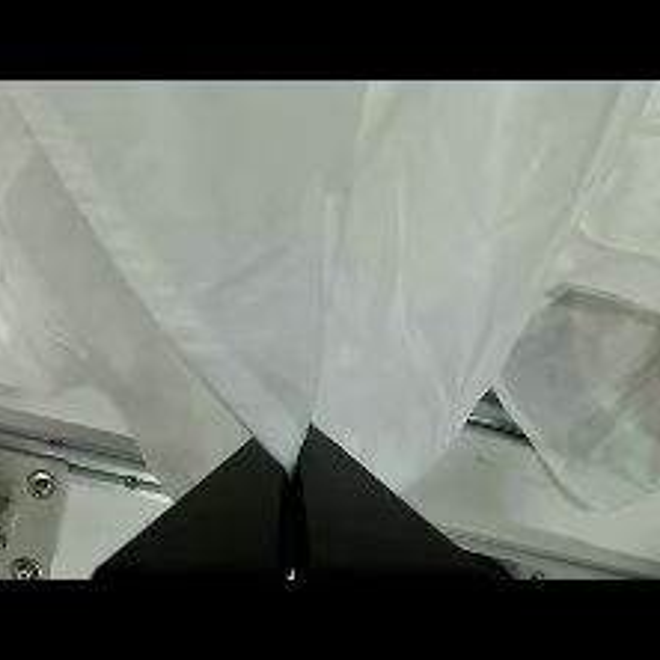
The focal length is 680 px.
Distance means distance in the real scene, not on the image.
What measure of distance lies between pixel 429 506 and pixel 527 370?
11.8 cm

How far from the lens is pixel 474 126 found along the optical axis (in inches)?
14.62

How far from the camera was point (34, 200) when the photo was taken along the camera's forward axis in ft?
1.304

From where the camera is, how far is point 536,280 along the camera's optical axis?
39.9 cm

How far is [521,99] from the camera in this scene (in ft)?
1.204

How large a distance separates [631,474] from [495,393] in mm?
112

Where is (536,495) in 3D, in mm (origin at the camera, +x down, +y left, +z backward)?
(117, -146, -488)

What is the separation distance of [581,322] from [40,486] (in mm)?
385

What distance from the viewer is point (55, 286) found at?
41.7 cm

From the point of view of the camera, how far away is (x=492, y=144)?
37.4 cm

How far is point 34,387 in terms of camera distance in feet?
1.461

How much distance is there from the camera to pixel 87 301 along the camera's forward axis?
1.370 ft

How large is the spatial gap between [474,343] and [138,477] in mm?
247

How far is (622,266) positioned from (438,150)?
0.127 metres

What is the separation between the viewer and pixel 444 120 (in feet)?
1.216

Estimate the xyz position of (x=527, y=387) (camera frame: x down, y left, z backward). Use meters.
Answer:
(0.039, -0.133, -0.468)

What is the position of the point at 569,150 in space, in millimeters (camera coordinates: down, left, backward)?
(-94, -125, -372)
